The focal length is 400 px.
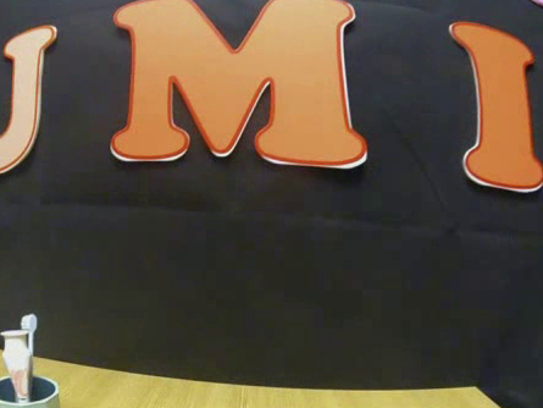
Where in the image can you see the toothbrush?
[29,323]

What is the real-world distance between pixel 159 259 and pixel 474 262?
0.47 meters

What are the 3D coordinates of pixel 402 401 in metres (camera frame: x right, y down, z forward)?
(0.247, 0.350, 0.562)

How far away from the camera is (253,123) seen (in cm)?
52.8

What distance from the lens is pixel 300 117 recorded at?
20.78 inches

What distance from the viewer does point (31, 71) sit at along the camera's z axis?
52.5 centimetres

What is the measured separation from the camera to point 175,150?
52.8 centimetres

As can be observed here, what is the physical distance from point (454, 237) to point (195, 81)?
1.439ft

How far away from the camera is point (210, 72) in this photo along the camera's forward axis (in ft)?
1.72

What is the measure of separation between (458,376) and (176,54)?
2.315 ft

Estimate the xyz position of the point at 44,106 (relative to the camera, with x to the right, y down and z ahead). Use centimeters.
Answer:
(-33.9, -19.1, 52.8)

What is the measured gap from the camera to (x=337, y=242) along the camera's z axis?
1.751 feet

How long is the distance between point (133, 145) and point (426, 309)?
0.50m

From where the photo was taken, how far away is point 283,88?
52.6 cm

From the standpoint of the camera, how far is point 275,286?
0.54 m
